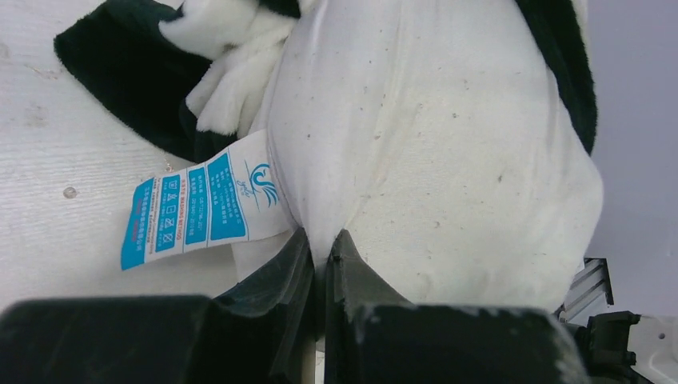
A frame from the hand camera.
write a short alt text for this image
a robot gripper holding white and dark green fabric with a tag sticking out.

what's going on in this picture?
dark gripper fingers are pinching a piece of white fabric that has dark green fuzzy parts and a printed tag, over a pale surface.

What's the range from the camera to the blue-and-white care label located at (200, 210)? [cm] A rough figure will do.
18 cm

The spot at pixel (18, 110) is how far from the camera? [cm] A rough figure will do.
20 cm

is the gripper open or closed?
closed on the white fabric

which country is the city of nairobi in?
nairobi is in kenya.

